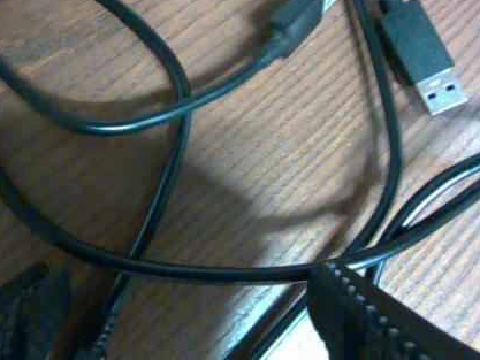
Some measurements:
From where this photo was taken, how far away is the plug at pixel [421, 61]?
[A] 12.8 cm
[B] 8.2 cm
A

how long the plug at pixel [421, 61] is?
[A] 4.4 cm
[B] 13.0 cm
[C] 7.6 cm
A

